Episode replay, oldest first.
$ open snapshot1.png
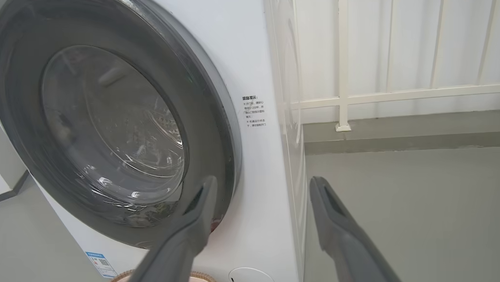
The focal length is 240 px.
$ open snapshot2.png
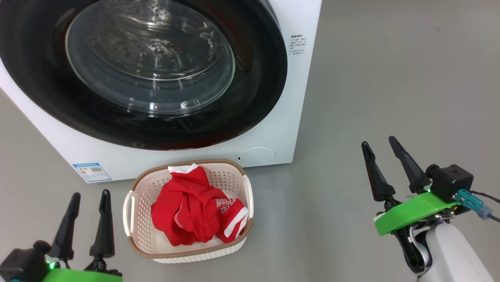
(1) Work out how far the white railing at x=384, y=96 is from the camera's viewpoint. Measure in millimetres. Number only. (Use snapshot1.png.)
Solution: 967
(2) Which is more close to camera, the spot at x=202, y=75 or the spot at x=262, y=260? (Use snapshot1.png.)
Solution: spot at x=202, y=75
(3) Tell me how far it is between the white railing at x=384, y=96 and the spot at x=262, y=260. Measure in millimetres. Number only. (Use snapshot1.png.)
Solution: 860
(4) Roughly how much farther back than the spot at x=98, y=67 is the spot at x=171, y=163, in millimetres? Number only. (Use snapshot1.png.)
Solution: 62
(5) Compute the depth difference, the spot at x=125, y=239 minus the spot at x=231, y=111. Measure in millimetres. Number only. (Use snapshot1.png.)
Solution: 144
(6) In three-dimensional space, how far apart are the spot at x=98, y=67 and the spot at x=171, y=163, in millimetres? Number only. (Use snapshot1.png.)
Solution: 198
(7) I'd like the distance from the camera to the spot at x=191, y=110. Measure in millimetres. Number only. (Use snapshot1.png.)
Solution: 305
